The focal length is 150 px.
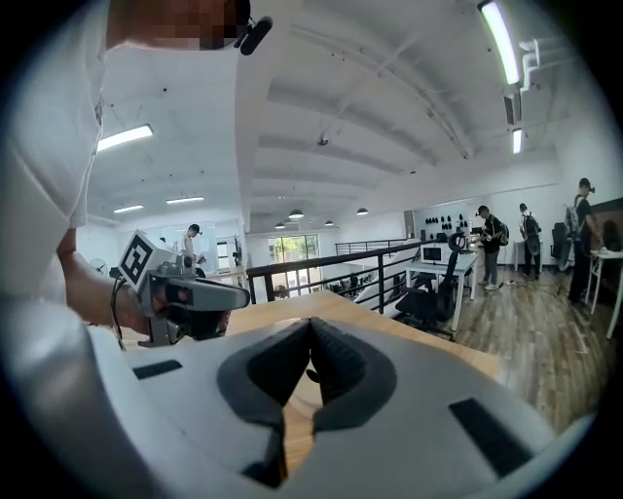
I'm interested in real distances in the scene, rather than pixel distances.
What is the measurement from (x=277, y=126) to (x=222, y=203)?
368.0 centimetres

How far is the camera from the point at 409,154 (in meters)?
3.548

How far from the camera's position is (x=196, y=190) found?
430.4 cm

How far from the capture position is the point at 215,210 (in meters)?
4.826

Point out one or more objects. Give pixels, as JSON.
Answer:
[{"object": "box", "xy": [305, 394]}]

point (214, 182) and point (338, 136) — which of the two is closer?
point (338, 136)

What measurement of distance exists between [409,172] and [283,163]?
15.674ft

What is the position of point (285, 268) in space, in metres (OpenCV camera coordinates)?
(-0.214, 0.195, 1.284)

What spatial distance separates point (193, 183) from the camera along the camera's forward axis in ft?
12.773

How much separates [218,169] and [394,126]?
4.671 metres

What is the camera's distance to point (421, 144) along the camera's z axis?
2.964m

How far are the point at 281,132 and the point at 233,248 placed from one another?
417.6 centimetres

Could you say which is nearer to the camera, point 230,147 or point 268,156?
point 230,147

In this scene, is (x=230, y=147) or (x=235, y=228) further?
(x=235, y=228)

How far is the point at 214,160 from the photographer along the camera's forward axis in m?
3.104

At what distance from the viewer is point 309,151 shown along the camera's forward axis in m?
3.503

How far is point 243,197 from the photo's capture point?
2.491m

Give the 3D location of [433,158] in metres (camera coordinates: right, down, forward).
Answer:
(4.065, -2.896, 3.517)
